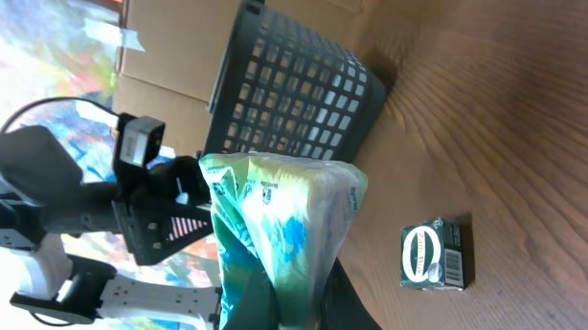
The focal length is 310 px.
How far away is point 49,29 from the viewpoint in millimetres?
845

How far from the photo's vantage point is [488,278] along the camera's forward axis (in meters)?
0.26

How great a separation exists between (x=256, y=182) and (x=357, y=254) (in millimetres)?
432

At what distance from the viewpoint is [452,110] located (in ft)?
1.21

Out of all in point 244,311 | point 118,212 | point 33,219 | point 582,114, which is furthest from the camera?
point 33,219

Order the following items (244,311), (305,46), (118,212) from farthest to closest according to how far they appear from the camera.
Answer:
(305,46), (118,212), (244,311)

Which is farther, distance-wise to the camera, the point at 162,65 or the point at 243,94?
the point at 162,65

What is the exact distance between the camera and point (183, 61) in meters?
0.90

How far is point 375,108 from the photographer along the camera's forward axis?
549 millimetres

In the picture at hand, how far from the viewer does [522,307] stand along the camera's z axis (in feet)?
0.75

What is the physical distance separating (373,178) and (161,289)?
0.42 metres

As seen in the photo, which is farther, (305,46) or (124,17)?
(124,17)

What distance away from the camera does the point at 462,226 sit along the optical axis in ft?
1.00

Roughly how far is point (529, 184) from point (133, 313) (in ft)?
1.93

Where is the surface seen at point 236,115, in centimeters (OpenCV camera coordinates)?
(-9.7, -8.3, 51.7)

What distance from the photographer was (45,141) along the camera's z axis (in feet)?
0.97

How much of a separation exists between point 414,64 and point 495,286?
34.9cm

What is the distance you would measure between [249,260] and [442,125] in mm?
347

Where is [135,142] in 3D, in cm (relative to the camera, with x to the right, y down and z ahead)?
(-15.1, -2.2, 29.2)

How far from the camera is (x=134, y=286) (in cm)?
54.3

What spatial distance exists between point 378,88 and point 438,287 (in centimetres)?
36.1

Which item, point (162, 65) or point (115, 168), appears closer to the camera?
point (115, 168)

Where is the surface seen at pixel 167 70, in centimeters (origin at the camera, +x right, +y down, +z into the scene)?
(-37.7, -28.2, 91.3)
